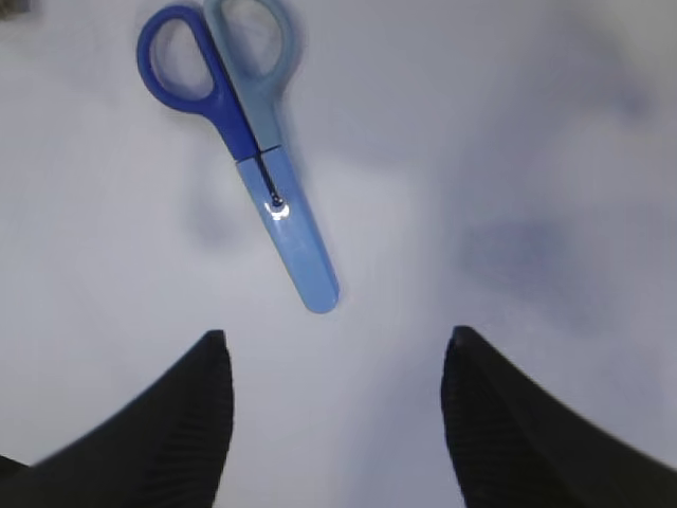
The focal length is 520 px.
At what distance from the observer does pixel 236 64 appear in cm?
17.7

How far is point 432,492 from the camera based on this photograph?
240 millimetres

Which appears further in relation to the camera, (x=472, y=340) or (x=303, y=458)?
(x=303, y=458)

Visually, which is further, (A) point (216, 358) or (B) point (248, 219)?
(B) point (248, 219)

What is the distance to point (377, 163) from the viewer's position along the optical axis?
0.192 metres

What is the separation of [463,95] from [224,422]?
13.5 centimetres

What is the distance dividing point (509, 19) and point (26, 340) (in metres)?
0.220

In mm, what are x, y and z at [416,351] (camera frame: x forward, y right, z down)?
(217, 31, 49)

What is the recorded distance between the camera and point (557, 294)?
8.24 inches

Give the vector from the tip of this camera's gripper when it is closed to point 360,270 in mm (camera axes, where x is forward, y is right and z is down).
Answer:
(84, 9, -11)

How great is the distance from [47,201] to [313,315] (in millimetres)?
109

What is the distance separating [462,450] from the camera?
0.345ft

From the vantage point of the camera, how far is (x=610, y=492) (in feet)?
0.200

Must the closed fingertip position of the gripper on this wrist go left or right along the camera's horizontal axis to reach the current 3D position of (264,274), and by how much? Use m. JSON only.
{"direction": "left", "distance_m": 0.029}

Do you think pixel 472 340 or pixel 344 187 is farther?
pixel 344 187

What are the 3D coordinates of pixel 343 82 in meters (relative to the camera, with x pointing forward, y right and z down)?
(0.183, 0.001, -0.053)

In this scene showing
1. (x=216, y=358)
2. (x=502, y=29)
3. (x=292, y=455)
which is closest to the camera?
(x=216, y=358)

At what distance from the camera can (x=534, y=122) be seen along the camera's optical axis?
18.8 centimetres

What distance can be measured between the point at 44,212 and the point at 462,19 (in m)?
0.166

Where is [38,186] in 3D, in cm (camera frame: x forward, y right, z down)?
(19.2, -11.1, -1.7)

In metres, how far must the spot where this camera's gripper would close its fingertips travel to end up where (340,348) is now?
0.097

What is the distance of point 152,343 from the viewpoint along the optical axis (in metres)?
0.213

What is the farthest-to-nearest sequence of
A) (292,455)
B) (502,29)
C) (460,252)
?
(292,455)
(460,252)
(502,29)

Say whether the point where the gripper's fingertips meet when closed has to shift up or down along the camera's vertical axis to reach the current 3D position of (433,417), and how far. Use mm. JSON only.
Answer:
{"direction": "down", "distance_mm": 54}

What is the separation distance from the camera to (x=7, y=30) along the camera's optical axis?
0.176m

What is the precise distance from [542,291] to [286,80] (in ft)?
0.422

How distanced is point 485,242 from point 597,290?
0.051 metres
